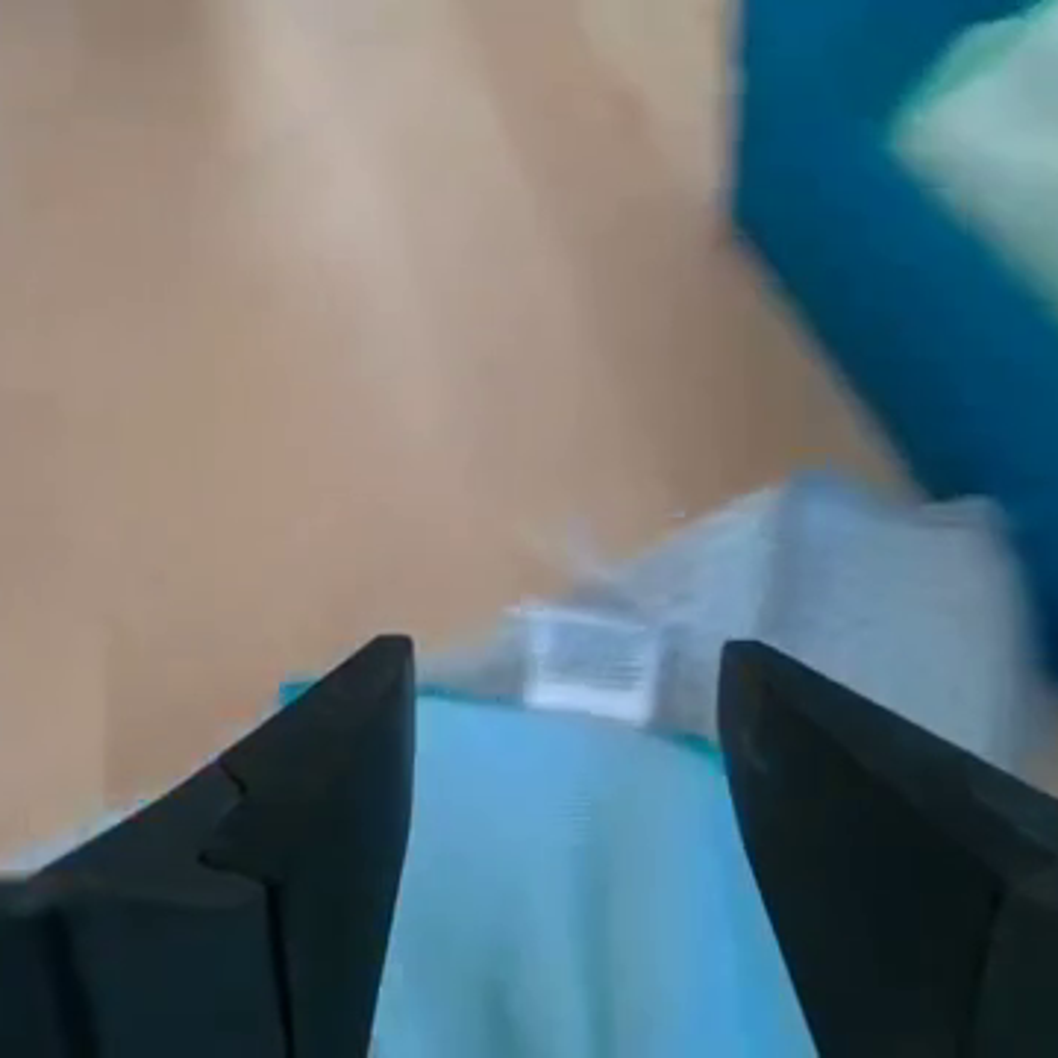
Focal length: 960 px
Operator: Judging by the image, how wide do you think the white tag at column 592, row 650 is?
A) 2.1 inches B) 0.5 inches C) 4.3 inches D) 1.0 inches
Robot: D
